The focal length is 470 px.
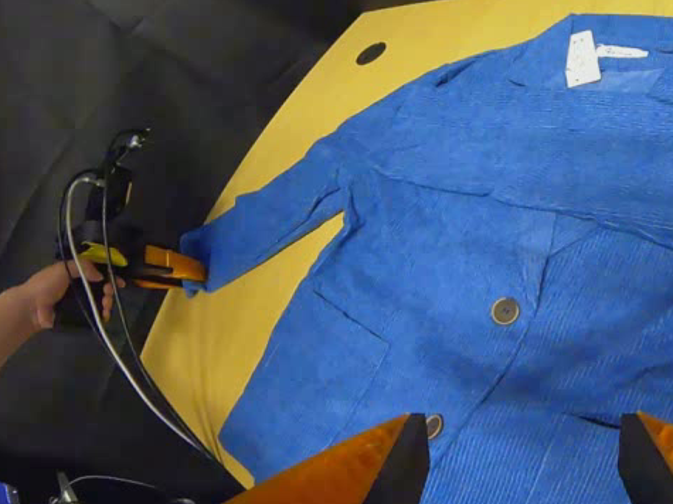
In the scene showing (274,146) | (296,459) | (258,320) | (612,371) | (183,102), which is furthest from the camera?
(183,102)

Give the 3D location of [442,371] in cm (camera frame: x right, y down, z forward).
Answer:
(7.3, 9.9, 31.2)

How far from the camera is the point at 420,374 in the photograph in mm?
323

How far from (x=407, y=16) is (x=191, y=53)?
47.7cm

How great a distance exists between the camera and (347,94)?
0.626 metres

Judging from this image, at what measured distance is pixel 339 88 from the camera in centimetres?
65.4

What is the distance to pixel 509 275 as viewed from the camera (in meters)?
0.312

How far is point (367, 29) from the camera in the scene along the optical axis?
720 mm

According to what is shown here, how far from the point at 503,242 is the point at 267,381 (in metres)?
0.277

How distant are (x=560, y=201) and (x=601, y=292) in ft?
0.294

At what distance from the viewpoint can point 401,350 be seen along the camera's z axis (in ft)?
1.138

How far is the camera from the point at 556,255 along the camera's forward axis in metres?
0.298

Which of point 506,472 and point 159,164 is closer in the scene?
point 506,472

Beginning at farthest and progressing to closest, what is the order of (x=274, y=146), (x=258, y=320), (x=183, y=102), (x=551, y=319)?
(x=183, y=102) > (x=274, y=146) > (x=258, y=320) > (x=551, y=319)

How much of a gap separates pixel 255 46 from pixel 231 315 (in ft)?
2.252

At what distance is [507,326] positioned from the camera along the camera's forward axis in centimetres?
29.6

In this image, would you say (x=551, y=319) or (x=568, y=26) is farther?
(x=568, y=26)

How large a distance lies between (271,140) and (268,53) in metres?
0.372

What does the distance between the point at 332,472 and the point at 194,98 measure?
3.245 ft

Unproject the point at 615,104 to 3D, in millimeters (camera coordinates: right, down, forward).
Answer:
(229, -149, 313)

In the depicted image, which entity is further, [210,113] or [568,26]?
[210,113]

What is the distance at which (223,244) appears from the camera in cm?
62.4

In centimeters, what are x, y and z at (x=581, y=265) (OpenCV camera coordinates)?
(17.0, 1.2, 28.2)
